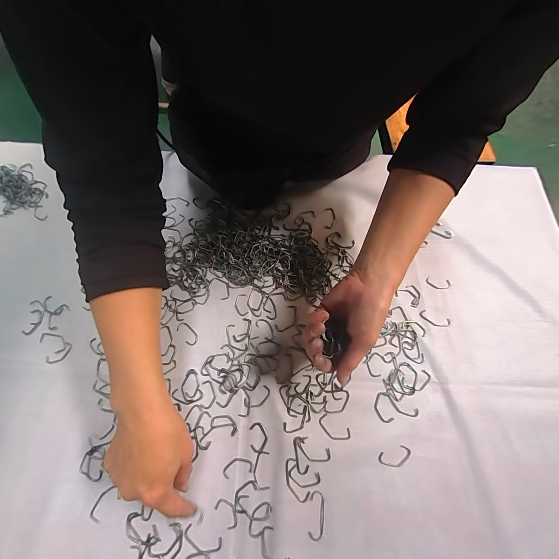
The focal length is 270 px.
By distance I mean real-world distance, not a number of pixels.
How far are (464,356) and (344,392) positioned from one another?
173 mm

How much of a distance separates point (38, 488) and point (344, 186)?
0.576 metres

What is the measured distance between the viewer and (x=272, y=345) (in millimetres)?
359

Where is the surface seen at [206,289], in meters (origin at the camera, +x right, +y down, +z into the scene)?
(-0.108, 0.015, 0.388)

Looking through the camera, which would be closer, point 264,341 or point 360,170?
point 264,341

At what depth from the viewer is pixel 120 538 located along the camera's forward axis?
26.7cm

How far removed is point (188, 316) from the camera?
37.0cm

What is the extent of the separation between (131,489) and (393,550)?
272 millimetres

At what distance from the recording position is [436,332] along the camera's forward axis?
0.381 m

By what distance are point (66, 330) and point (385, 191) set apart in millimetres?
456

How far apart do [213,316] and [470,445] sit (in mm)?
356

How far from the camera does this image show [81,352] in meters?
0.343

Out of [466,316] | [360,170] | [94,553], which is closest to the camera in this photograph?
[94,553]

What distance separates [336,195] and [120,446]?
44.3 cm

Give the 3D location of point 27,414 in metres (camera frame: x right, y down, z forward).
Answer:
(-0.310, 0.167, 0.310)

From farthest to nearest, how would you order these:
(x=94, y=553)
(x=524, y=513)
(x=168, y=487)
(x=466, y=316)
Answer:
1. (x=466, y=316)
2. (x=524, y=513)
3. (x=94, y=553)
4. (x=168, y=487)

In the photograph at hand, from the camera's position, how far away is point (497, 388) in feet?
1.163

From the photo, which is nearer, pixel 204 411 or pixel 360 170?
pixel 204 411

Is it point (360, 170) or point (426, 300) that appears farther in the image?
point (360, 170)

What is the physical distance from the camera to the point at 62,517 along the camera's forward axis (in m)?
0.269

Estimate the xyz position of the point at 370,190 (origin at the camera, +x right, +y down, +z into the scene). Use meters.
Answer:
(0.153, -0.148, 0.466)

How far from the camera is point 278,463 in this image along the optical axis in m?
0.303

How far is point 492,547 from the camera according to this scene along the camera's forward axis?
28.1 cm
